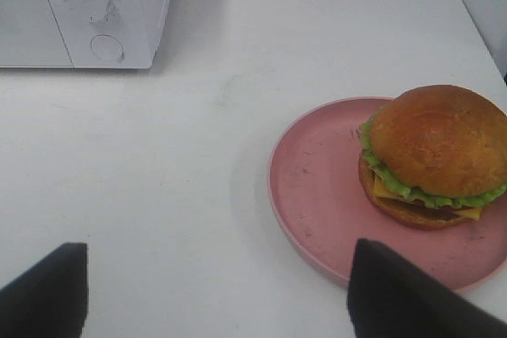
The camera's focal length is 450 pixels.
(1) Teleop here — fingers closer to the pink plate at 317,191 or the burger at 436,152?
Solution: burger
